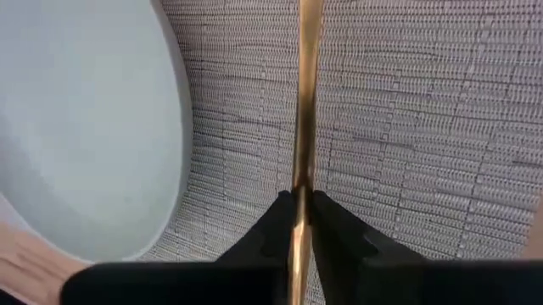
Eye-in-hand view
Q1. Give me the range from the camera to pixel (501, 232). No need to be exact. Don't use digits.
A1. Ten centimetres.

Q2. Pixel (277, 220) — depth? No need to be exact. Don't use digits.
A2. Eight centimetres.

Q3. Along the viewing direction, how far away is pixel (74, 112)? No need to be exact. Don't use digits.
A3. Eighteen centimetres.

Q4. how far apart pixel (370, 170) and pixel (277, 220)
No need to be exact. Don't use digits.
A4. Six centimetres.

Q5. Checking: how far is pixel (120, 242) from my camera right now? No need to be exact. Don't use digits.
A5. Eighteen centimetres.

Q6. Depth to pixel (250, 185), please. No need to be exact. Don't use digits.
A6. Fourteen centimetres.

